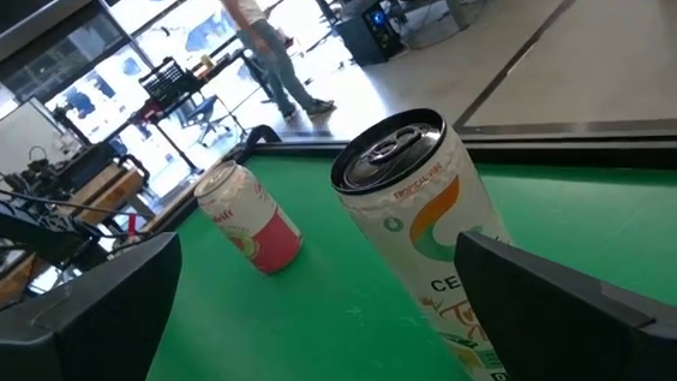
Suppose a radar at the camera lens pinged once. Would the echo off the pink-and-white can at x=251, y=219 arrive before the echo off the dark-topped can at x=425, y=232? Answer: no
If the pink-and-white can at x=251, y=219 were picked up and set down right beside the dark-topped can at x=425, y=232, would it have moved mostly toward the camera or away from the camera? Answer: toward the camera
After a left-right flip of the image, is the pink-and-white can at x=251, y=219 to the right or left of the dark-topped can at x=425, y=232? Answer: right
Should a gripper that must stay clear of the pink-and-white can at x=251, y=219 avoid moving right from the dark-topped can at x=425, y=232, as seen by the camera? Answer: no
